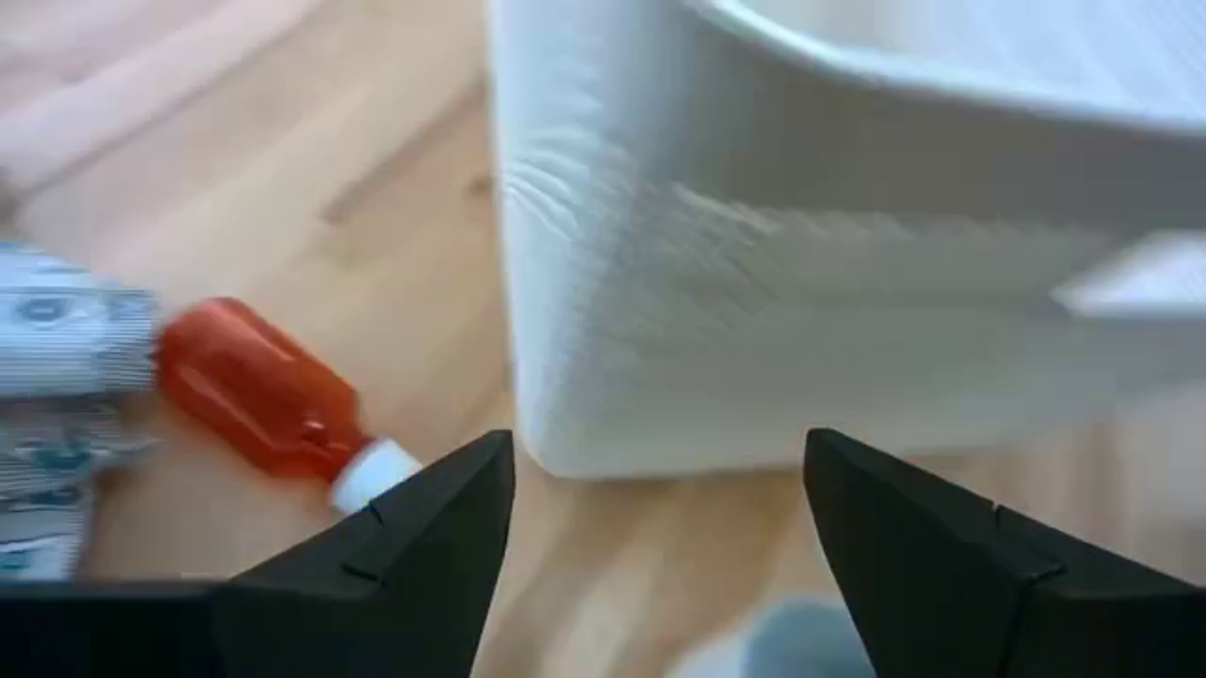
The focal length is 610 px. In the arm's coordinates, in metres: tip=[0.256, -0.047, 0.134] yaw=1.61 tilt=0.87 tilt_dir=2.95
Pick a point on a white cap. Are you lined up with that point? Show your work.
White cap: pixel (372, 475)
Where the gripper would land, going straight down: (537, 569)
Error right in the picture: about -0.063 m
Error up in the picture: about 0.025 m
Picture right, in the arm's axes = (cos(yaw), sin(yaw)) = (cos(1.61), sin(1.61)) = (-0.039, 0.999)
Picture up, in the arm's axes = (-sin(yaw), cos(yaw)) = (-0.999, -0.039)
Move = error right * picture right + error up * picture up = -0.063 * (-0.039, 0.999) + 0.025 * (-0.999, -0.039) = (-0.023, -0.064) m
Target = tip + move = (0.256, -0.047) + (-0.023, -0.064) = (0.233, -0.111) m
Distance to move = sqrt((-0.023)^2 + (-0.064)^2) = 0.068 m
Lined up (within 0.02 m)? 0.068 >= 0.02, so no
